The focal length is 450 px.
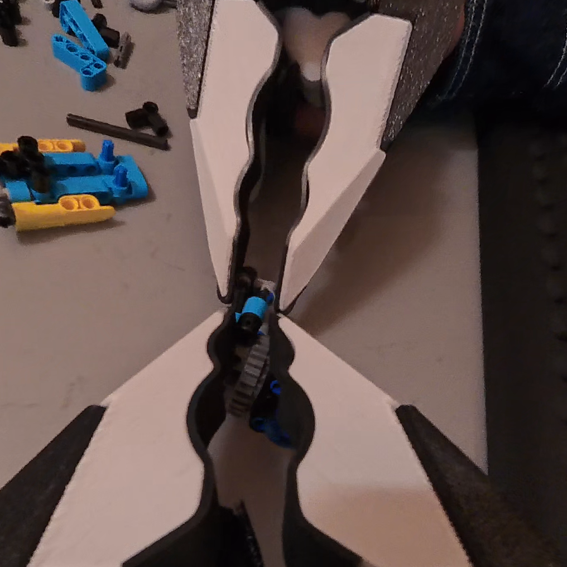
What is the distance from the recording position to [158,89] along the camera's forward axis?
0.258 metres

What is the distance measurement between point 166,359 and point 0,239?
0.387ft

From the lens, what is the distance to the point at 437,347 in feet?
0.705

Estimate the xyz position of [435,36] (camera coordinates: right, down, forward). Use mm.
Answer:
(48, -76, 164)

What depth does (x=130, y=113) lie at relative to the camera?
233mm

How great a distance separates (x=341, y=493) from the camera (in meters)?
0.071

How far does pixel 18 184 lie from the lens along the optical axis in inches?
7.04

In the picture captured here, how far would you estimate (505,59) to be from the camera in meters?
0.303

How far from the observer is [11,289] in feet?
0.554

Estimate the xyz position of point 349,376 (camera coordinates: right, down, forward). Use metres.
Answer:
(0.015, 0.023, 0.102)

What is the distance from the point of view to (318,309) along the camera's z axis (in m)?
0.207

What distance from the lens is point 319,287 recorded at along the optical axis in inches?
8.44

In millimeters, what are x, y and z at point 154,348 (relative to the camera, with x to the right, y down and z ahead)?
(-52, 28, 172)
